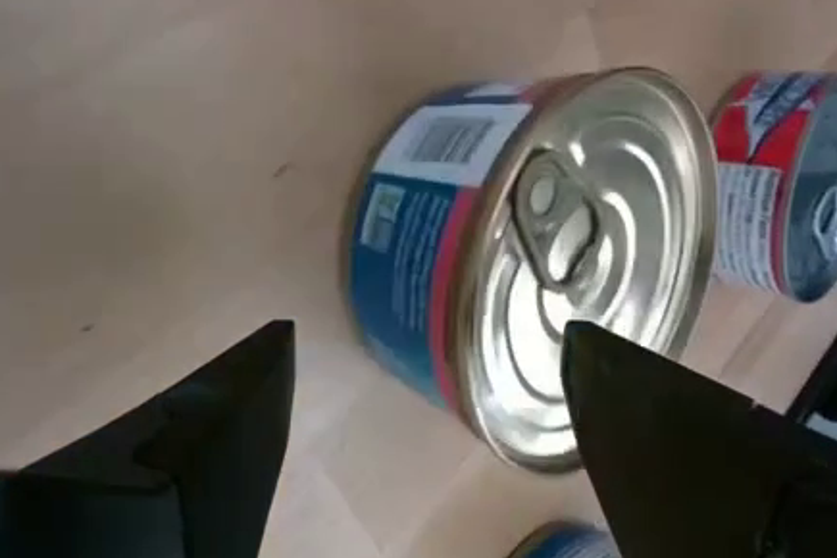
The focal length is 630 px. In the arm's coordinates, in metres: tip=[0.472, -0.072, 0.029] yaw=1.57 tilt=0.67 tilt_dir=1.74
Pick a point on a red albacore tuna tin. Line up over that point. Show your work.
Red albacore tuna tin: at (799, 118)
Where the gripper would land: (318, 302)
Error right in the image: about 0.176 m
Error up in the image: about 0.033 m
Image right, in the arm's axes = (cos(yaw), sin(yaw)) = (cos(1.57), sin(1.57)) = (0.001, 1.000)
Image up, in the arm's axes = (-sin(yaw), cos(yaw)) = (-1.000, 0.001)
Move = error right * image right + error up * image up = 0.176 * (0.001, 1.000) + 0.033 * (-1.000, 0.001) = (-0.033, 0.176) m
Goal = tip + move = (0.472, -0.072) + (-0.033, 0.176) = (0.439, 0.104) m
Length of the move = sqrt((-0.033)^2 + 0.176^2) = 0.179 m
Lined up before moving (within 0.02 m)? 0.179 >= 0.02, so no
